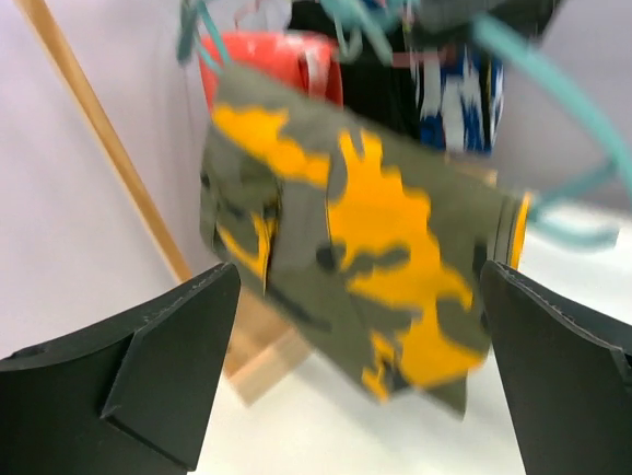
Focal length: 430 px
Query: How far off are the gripper fingertips from the cloth @ (x=343, y=220), in centimetres? Number only.
Result: 14.8
